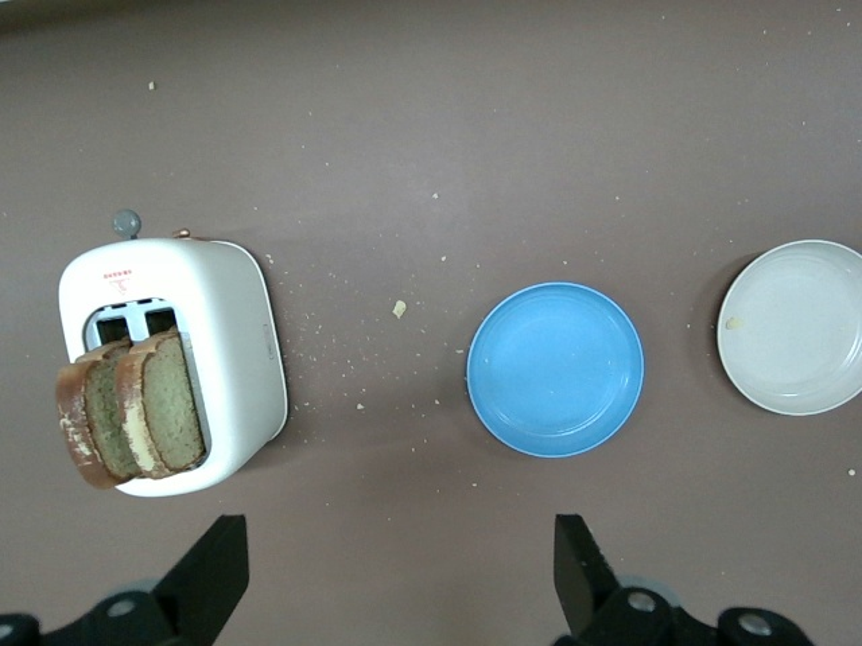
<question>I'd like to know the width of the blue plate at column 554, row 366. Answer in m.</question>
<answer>Best guess: 0.199 metres.</answer>
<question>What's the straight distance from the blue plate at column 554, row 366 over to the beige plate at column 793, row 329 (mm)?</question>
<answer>My estimate is 277 millimetres.</answer>
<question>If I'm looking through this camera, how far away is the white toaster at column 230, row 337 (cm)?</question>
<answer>It's about 46.0 centimetres away.</answer>
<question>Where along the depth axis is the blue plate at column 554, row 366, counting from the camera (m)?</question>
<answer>0.598 metres from the camera.</answer>
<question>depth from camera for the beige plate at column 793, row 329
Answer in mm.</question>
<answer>Maybe 591 millimetres.</answer>
